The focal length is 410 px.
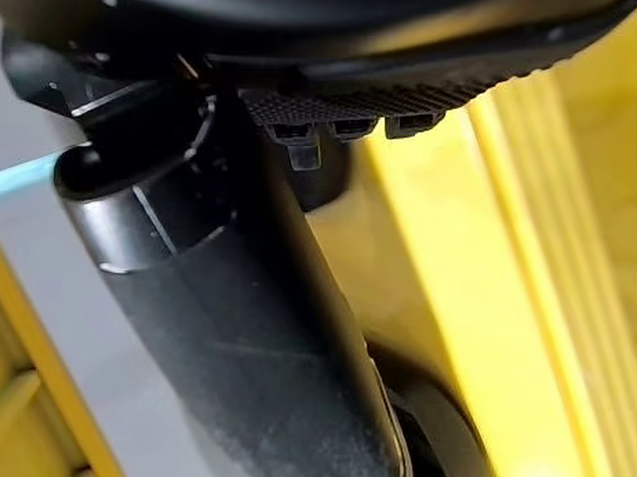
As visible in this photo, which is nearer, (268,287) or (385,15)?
(385,15)

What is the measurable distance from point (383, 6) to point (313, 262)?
0.147 ft

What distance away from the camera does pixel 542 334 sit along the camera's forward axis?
0.24 m

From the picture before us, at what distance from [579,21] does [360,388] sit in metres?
0.07

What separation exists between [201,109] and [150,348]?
1.78 inches

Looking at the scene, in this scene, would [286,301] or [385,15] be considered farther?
[286,301]

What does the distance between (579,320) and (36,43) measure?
0.27 m

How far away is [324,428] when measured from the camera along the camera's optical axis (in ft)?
0.28

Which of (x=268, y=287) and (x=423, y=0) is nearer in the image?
(x=423, y=0)

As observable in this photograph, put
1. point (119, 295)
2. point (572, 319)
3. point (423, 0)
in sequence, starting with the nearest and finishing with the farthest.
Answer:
point (423, 0)
point (119, 295)
point (572, 319)

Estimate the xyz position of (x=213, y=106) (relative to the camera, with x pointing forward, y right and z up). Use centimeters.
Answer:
(6.0, -1.5, 1.9)

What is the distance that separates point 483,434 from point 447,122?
26.4cm

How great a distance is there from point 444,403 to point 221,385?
0.34m

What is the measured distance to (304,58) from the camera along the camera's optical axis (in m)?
0.05

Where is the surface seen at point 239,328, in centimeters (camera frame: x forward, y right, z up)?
(7.1, -1.3, -1.5)

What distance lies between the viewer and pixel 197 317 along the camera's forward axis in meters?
0.07

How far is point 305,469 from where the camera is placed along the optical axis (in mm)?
90

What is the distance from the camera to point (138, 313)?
0.227ft

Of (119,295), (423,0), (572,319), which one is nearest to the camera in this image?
(423,0)

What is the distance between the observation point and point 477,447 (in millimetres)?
367

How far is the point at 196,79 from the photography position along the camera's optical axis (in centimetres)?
5.8

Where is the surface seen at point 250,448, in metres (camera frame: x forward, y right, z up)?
(0.087, -0.014, -0.043)

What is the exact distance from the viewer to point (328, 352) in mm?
80
